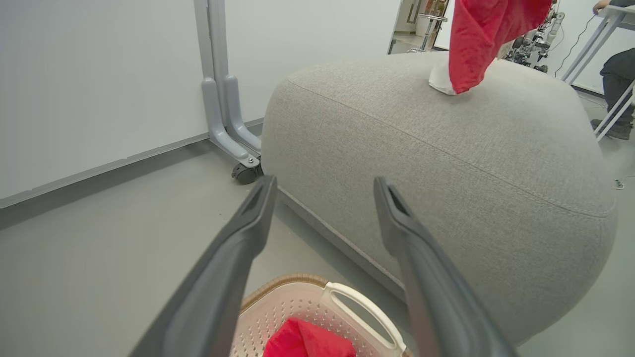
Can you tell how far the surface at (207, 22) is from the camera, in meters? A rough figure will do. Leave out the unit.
0.58
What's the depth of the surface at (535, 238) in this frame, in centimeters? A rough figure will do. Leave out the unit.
25
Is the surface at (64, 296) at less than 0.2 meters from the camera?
No
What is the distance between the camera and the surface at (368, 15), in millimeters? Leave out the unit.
1035
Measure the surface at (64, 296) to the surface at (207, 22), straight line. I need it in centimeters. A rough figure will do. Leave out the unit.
63
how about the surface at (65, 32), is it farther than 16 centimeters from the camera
Yes
